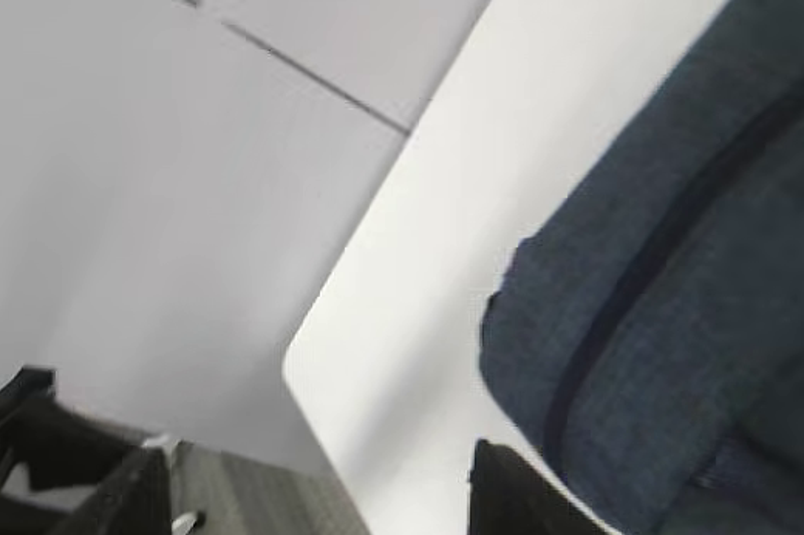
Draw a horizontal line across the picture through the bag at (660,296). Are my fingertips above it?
Nope

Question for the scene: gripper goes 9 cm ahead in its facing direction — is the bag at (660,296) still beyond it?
Yep

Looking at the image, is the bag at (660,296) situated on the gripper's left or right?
Right

